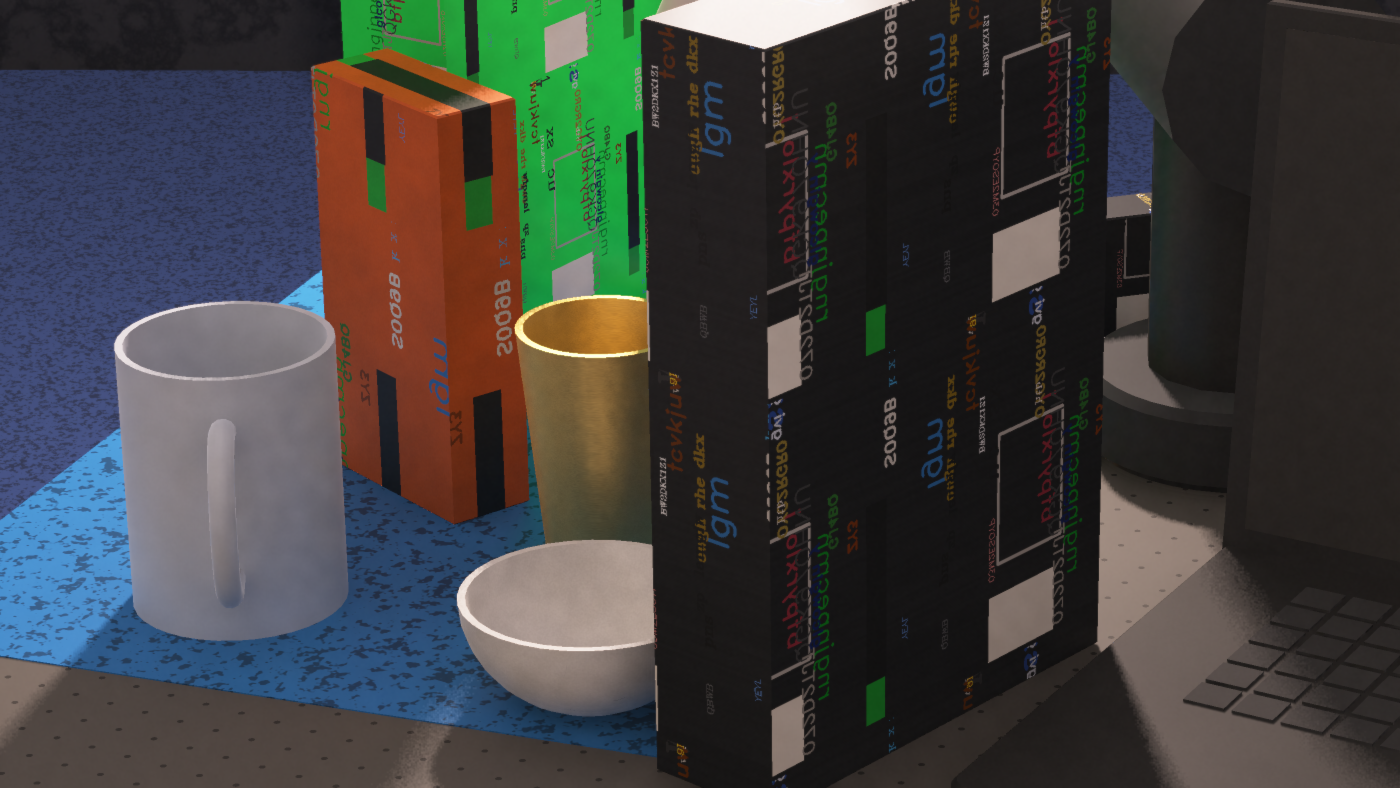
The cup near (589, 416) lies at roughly 159 centimetres from the camera.
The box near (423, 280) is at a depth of 165 centimetres.
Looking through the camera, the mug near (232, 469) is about 152 centimetres away.
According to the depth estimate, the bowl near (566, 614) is 156 centimetres from the camera.
